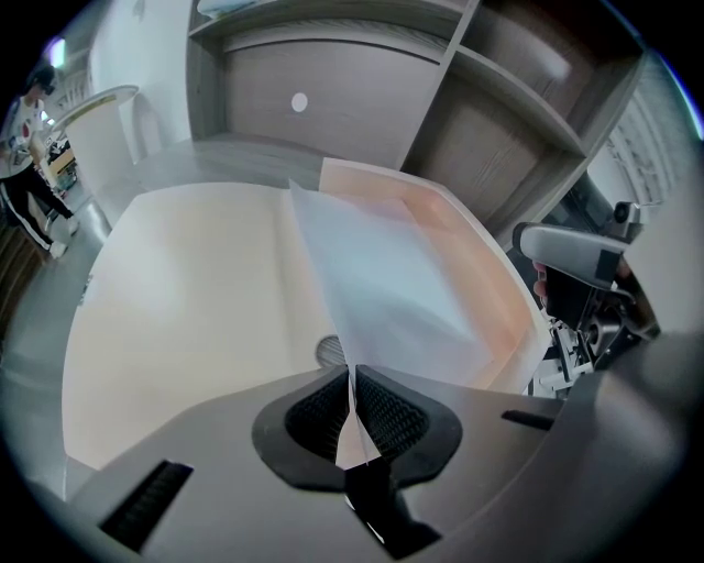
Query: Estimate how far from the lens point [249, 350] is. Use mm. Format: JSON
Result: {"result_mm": 107}
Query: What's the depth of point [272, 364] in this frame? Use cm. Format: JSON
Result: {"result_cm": 10.7}
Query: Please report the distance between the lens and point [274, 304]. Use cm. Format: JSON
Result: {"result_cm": 13.3}
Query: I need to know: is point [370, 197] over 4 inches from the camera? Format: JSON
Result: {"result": true}
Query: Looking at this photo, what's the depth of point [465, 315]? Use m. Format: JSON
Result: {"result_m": 0.167}
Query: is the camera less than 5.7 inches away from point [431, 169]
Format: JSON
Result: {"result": false}
